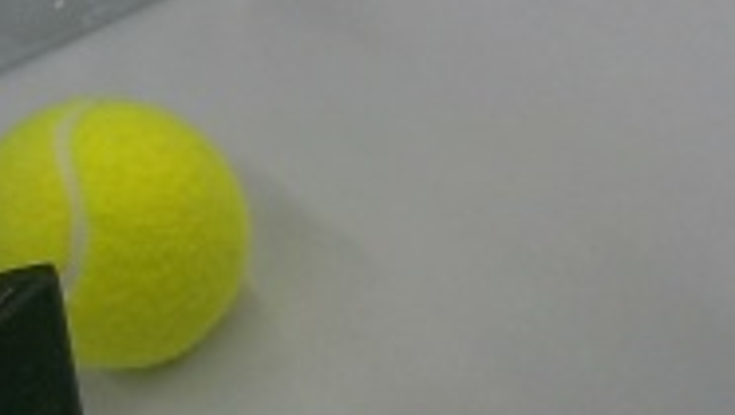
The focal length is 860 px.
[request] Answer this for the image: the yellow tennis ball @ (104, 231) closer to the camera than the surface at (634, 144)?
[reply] Yes.
